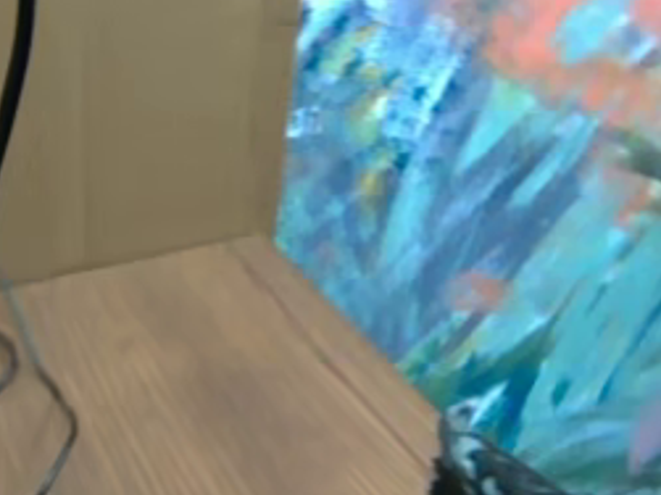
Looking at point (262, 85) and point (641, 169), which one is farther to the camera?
point (641, 169)

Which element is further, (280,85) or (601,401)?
(601,401)

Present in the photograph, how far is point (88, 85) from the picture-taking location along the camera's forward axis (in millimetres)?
726

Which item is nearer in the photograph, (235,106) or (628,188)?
(235,106)

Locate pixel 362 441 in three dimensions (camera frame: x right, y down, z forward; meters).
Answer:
(0.020, 0.147, 0.695)

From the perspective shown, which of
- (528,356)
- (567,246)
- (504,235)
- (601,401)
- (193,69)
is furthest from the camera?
(601,401)

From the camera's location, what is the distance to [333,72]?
2.913 feet

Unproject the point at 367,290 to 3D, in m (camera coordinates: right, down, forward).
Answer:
(0.039, 0.051, 1.089)

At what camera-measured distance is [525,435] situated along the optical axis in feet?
4.799

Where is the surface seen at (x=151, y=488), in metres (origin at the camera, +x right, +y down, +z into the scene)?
(-0.129, 0.173, 0.619)

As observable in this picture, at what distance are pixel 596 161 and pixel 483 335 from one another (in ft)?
0.903

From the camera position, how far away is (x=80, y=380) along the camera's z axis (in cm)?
69.9

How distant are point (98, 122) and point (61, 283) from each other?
0.548ft

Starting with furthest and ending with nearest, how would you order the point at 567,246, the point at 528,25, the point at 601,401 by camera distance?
the point at 601,401 > the point at 567,246 > the point at 528,25

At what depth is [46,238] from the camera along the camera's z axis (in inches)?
30.81

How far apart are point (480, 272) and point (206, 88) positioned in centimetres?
52.7

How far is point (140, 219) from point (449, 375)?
591 mm

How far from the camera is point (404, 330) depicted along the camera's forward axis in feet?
3.825

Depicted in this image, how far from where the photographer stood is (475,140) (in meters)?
1.058

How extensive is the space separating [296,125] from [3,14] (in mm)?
342

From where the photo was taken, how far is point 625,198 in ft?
4.184

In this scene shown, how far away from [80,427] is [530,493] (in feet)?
2.033

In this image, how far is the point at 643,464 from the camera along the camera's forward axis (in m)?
1.733
